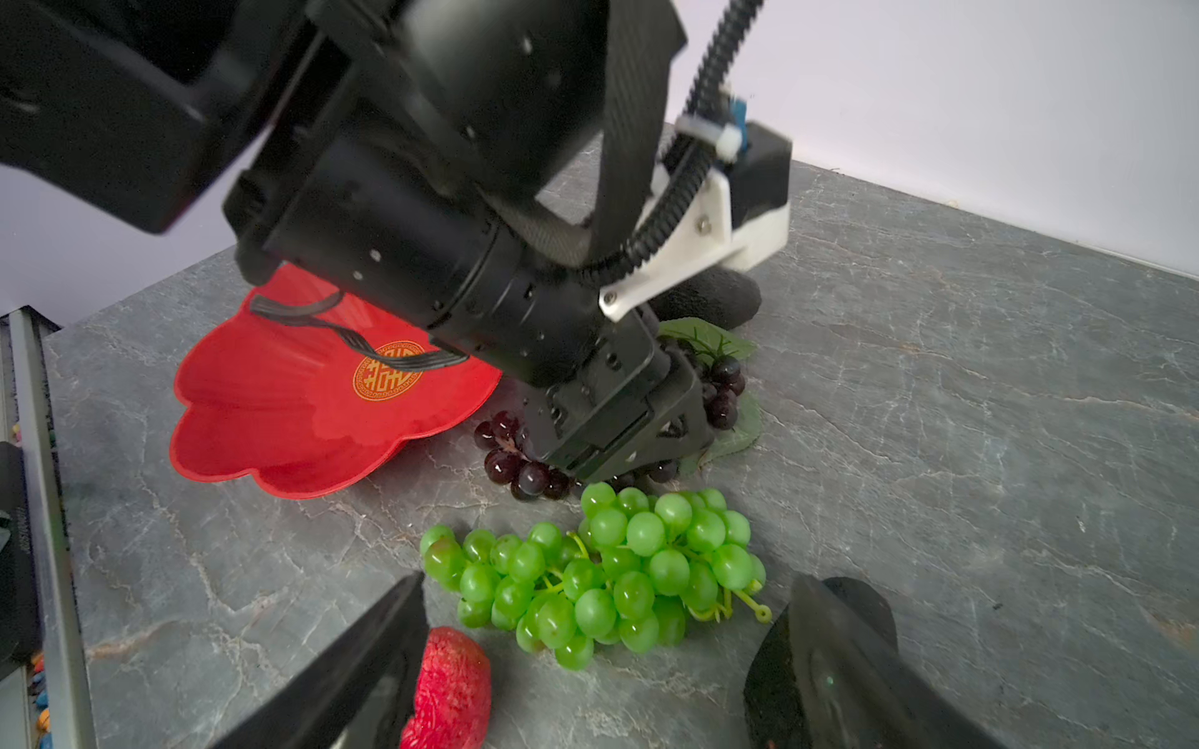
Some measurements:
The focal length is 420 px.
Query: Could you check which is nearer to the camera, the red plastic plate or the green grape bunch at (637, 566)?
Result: The green grape bunch.
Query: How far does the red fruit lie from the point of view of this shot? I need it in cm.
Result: ~17.2 centimetres.
